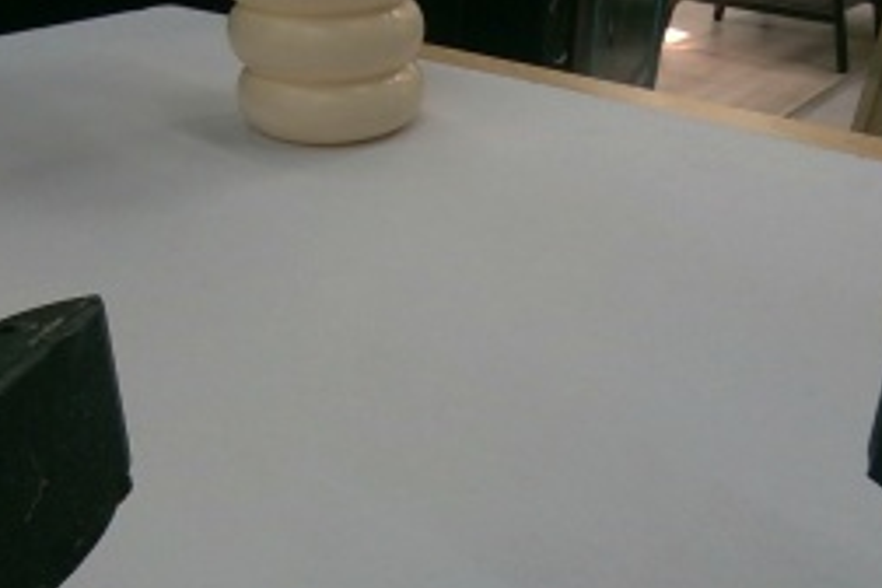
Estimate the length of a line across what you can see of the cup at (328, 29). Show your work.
Real size ≈ 9.6 cm
Endpoints: (229, 29), (421, 29)
Apparent size = 421 − 229 = 192 px
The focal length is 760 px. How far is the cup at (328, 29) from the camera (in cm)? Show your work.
Depth = focal length × real size ÷ apparent size = 760 × 9.6 ÷ 192 = 38.0 cm
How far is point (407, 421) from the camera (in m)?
0.219
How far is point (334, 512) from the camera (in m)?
0.191
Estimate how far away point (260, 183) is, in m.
0.361
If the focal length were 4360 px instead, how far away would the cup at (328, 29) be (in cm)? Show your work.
Depth = focal length × real size ÷ apparent size = 4360 × 9.6 ÷ 192 = 218.0 cm
